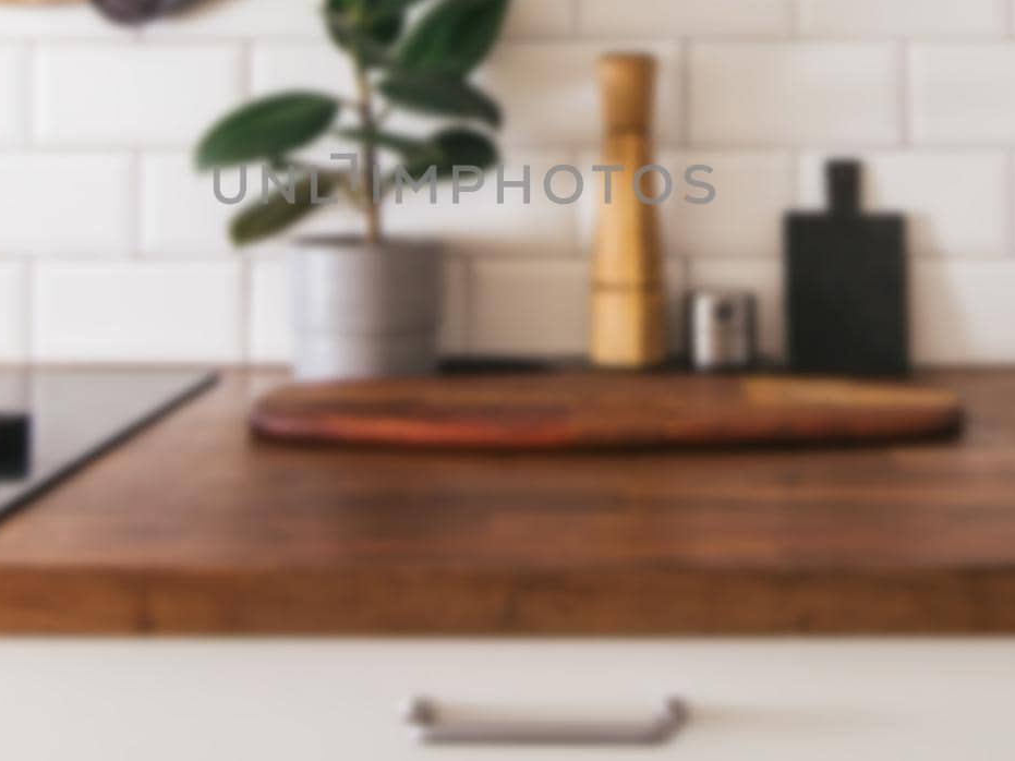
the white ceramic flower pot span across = 12.5 centimetres
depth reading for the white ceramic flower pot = 115.4 centimetres
